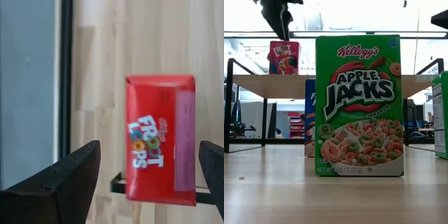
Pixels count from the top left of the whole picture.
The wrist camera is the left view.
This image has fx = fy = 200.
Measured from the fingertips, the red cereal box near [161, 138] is 8 mm away.
